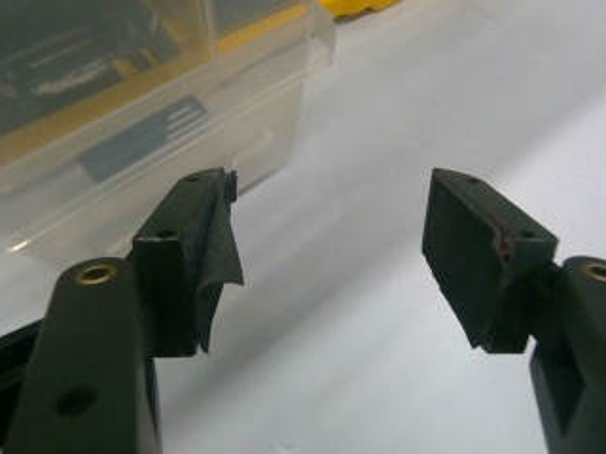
[request] Give me the range from the camera to pixel (226, 354). (Unit: centimeters)
[reply] 18.1 centimetres
[request] Pixel (497, 135) is how far from the camera? (Unit: centimeters)
[reply] 24.9 centimetres
[request] From the camera's point of view, which is nearer: pixel (178, 305) or pixel (35, 381)?
[reply] pixel (35, 381)
[request] Pixel (584, 316) vs pixel (177, 360): is the first one nearer the camera? (Y/N)
[reply] Y
